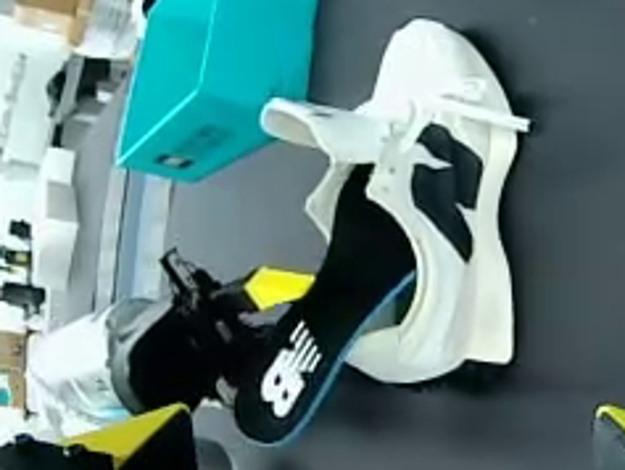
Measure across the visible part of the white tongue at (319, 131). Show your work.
True size ≈ 8.1 cm
Opposite edges: (263, 120), (384, 145)
Apparent size = √((384 - 263)² + (145 - 120)²) = 124 px
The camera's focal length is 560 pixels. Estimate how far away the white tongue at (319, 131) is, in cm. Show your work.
Depth = focal length × true size / apparent size = 560 × 8.1 / 124 = 36.6 cm
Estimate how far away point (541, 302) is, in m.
0.367
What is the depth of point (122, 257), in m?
1.282
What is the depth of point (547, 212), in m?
0.376
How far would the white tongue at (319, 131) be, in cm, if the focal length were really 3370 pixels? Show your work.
Depth = focal length × true size / apparent size = 3370 × 8.1 / 124 = 220.1 cm
